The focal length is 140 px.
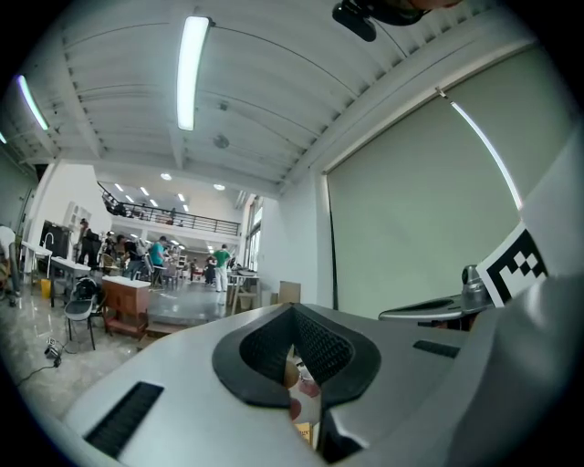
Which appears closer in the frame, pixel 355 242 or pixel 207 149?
pixel 355 242

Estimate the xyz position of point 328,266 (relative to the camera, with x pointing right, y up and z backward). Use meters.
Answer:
(0.446, -0.369, -1.549)

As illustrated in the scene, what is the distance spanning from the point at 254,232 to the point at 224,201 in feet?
5.10

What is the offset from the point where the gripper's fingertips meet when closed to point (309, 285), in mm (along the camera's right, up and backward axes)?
(214, -536, -1421)

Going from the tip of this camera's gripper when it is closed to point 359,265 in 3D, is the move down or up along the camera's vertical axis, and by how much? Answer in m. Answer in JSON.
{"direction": "down", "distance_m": 0.255}

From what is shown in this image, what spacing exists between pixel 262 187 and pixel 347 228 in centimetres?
181.1

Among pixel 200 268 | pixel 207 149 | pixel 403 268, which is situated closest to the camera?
pixel 403 268

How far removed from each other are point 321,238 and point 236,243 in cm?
353.1

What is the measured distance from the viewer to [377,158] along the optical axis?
3.879 ft

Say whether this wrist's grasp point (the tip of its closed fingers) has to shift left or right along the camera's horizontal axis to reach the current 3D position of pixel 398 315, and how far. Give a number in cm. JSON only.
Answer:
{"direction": "right", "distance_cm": 11.2}

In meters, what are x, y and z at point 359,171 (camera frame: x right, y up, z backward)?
(0.783, 0.716, -1.382)

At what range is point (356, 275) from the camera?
1.29m

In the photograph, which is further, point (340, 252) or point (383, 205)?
point (340, 252)

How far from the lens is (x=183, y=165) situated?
1835 millimetres

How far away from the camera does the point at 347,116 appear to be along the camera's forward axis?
1206 mm

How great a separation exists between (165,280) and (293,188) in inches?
184.26

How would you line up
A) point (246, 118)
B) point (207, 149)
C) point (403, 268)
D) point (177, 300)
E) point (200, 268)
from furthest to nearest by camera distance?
point (200, 268) → point (177, 300) → point (207, 149) → point (246, 118) → point (403, 268)

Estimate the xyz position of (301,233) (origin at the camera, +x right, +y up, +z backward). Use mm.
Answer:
(150, 28, -1877)

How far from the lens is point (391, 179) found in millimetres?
1043

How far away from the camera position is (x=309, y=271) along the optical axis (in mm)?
1582

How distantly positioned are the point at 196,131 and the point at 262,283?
305.4cm

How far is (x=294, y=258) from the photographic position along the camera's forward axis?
194.4cm

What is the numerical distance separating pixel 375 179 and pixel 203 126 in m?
2.20

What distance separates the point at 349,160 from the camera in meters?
1.54

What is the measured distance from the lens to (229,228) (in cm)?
436.8

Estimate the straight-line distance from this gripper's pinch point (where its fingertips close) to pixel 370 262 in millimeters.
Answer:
1308

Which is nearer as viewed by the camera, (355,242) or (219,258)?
(355,242)
